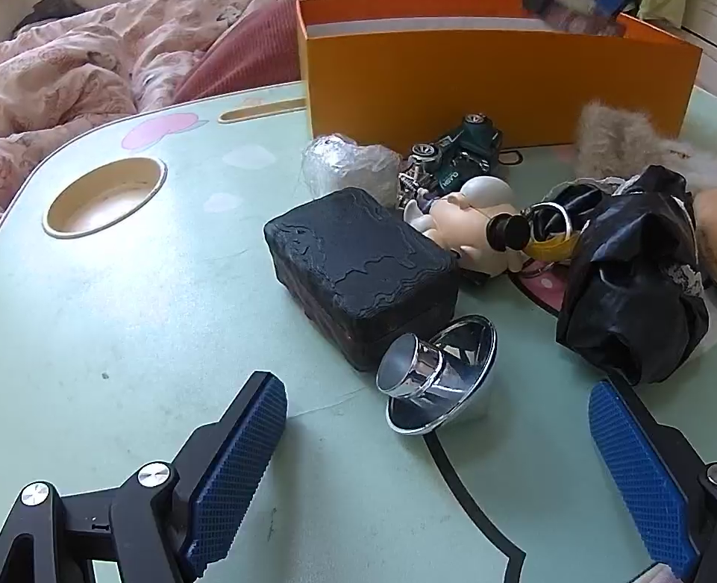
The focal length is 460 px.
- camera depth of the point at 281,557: 4 inches
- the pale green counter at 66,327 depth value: 6 inches
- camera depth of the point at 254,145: 10 inches
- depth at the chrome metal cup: 4 inches
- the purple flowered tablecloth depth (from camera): not in the image
